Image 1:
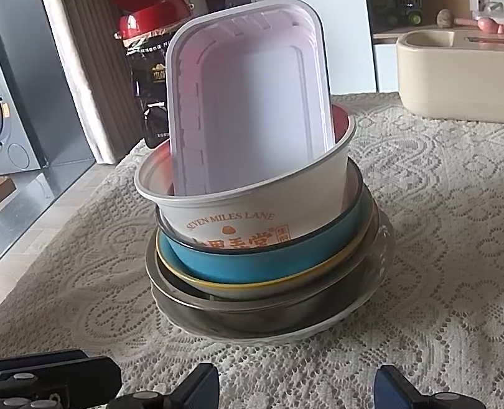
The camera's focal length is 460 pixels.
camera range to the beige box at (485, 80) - 0.513m
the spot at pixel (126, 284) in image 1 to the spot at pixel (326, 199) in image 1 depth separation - 0.151m
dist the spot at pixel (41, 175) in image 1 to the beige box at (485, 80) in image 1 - 1.874m
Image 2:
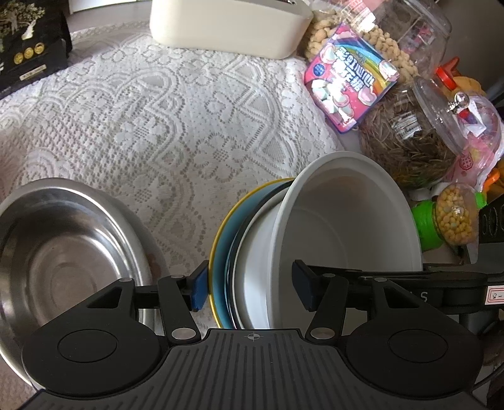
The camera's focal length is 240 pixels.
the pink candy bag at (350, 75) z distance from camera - 0.286m
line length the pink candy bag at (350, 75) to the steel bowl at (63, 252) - 0.414m
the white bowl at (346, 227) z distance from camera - 0.191m
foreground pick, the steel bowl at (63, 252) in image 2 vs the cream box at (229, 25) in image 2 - The steel bowl
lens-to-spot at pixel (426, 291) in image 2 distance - 0.094m
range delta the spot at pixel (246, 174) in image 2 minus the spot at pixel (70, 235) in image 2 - 0.091m
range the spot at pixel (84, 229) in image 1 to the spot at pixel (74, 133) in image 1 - 1.466m
